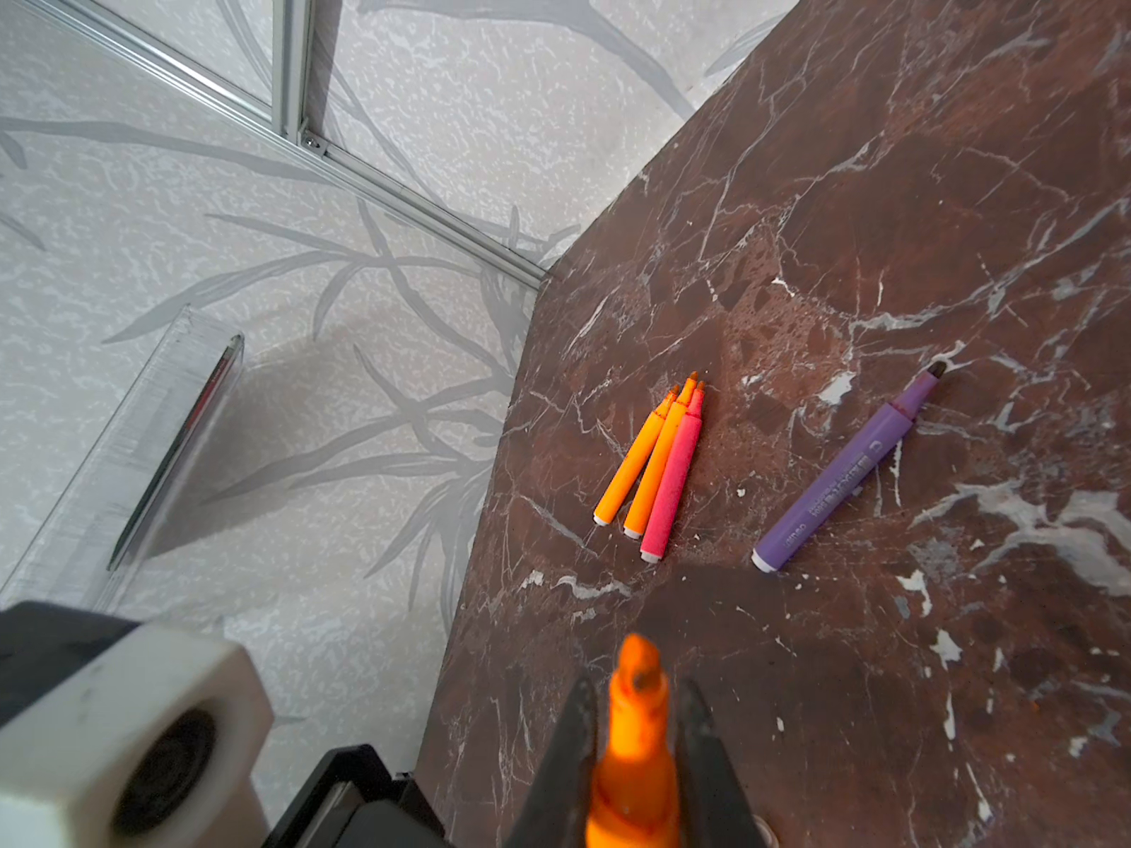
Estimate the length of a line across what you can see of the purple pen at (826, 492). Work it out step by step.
Real size ≈ 12.4 cm
Edge pixels: (759, 567), (945, 363)
Size in pixels = √((945 - 759)² + (567 - 363)²) = 276 px
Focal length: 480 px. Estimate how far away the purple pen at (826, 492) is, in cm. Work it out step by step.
Distance from the camera = focal length × real size / size in pixels = 480 × 12.4 / 276 = 21.6 cm
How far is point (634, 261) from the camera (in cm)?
52.5
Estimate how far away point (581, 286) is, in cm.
64.1
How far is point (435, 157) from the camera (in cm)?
68.6
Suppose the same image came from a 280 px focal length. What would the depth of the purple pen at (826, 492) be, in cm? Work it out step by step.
Distance from the camera = focal length × real size / size in pixels = 280 × 12.4 / 276 = 12.6 cm
